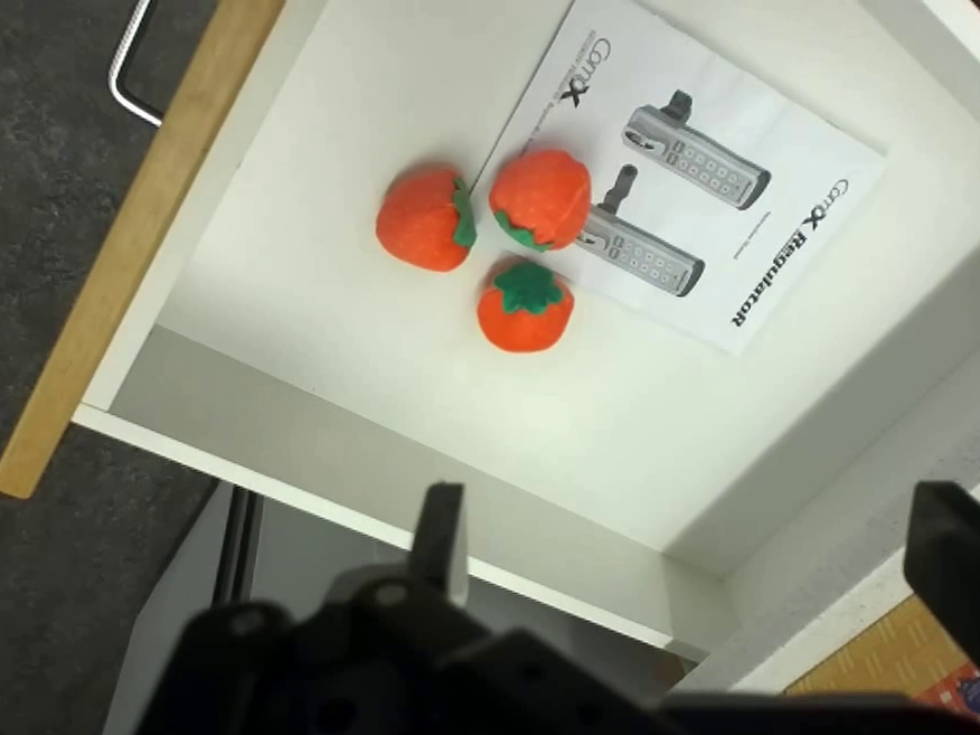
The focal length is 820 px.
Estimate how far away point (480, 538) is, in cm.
52.0
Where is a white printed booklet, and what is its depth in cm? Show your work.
Pixel: (769, 214)
Opposite edges: (605, 295), (738, 67)
Size in pixels = √((738 - 605)² + (295 - 67)²) = 264 px
Real size ≈ 14.6 cm
Depth = focal length · real size / size in pixels = 820 · 14.6 / 264 = 45.3 cm
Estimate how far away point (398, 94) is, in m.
0.424
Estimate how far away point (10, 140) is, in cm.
108.3
